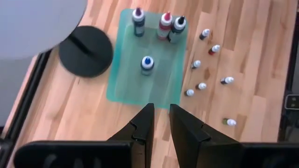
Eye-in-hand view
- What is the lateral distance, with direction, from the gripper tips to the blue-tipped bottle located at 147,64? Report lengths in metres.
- left 0.019 m
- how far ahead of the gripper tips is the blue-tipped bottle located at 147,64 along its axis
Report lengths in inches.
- ~10.3 in
